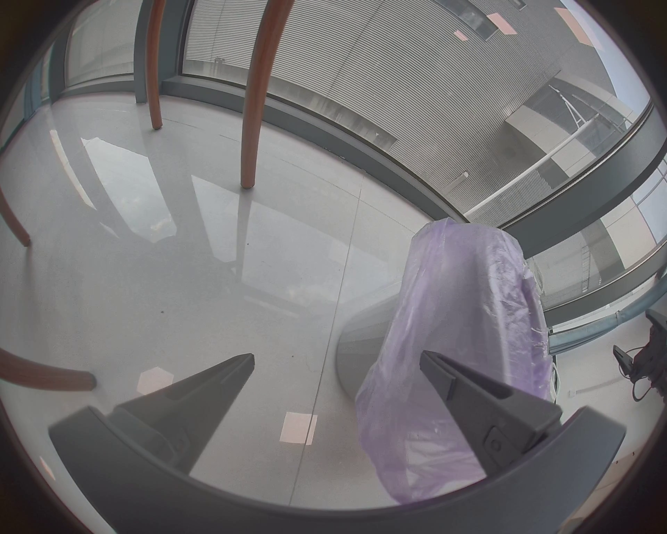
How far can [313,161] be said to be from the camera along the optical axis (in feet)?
1.321

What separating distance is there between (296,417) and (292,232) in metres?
0.293

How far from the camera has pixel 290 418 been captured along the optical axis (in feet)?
0.659

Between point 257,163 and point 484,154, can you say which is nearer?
point 257,163

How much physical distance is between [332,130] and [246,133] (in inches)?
12.07

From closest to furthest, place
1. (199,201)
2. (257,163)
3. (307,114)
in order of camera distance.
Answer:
(199,201) → (257,163) → (307,114)

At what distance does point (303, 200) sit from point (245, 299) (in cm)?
22.2

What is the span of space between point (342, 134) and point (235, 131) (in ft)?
0.922

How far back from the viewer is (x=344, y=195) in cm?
40.1

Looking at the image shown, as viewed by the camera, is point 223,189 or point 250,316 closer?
point 250,316

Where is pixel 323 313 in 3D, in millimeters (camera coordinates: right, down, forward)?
(-16, 71, 284)

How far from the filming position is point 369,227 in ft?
1.303

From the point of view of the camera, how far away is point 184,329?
0.188 metres

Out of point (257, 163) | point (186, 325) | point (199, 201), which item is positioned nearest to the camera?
point (186, 325)

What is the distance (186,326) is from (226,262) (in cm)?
10.8

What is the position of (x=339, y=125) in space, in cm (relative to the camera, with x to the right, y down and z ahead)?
(1.5, -41.6, 43.8)

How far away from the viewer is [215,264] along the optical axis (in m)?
0.237

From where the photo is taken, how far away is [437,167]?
490mm

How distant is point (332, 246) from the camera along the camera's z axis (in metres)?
0.338

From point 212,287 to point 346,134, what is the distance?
1.645 ft

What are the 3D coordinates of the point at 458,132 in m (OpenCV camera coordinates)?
(0.363, -0.400, 0.383)

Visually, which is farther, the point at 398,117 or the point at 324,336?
the point at 398,117

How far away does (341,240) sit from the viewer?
1.154 ft
